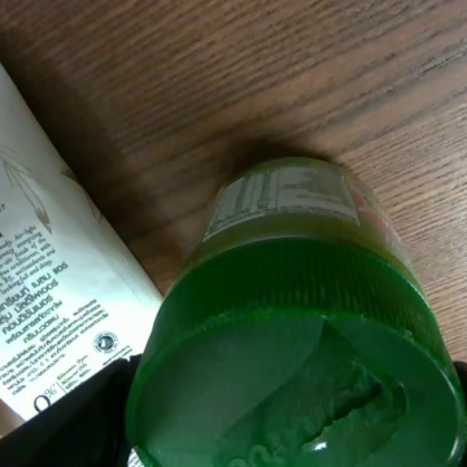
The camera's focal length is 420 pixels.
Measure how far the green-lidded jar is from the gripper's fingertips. About 2.8 cm
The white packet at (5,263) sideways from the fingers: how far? 8.6 cm left
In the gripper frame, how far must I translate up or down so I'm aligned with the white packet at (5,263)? 0.8 cm up
